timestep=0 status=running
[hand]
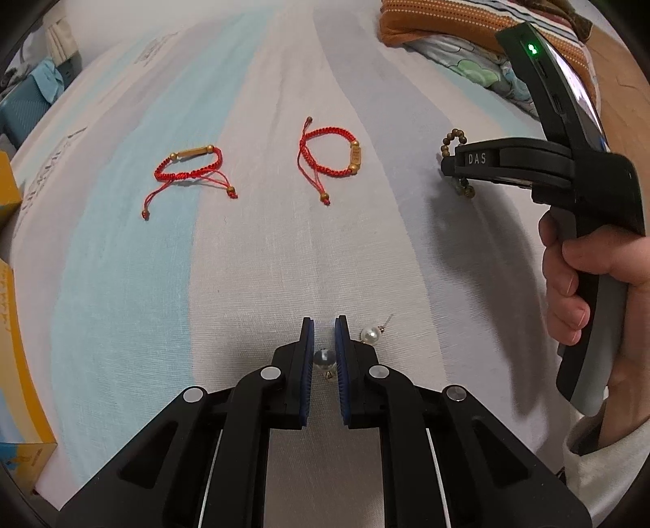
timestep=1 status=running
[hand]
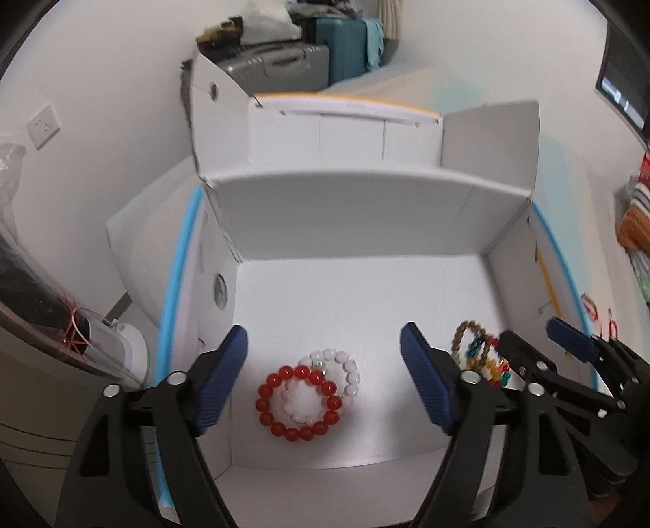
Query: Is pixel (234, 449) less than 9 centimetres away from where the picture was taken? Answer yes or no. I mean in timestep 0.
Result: Yes
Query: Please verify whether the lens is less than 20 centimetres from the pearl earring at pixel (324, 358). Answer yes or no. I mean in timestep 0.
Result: Yes
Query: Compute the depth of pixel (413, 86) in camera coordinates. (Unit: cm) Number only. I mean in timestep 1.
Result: 69.0
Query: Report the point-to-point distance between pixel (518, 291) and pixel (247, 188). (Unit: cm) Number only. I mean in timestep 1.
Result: 31.1
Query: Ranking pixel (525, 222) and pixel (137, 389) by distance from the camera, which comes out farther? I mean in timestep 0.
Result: pixel (525, 222)
